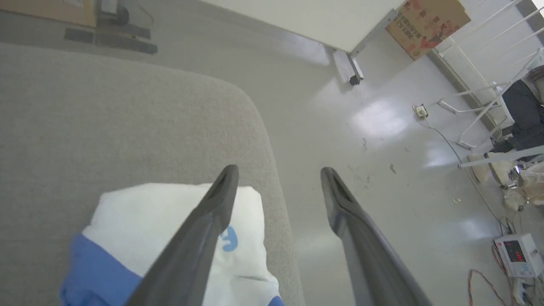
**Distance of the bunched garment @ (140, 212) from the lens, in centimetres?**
I'd estimate 18 cm.

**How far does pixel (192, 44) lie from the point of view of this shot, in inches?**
Maybe 31 in.

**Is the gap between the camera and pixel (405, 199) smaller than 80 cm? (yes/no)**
no

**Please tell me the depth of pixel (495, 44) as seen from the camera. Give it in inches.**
Close to 85 in.

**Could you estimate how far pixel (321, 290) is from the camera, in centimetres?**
Somewhere near 73 cm.

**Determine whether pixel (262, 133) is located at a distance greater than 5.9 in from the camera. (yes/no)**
yes

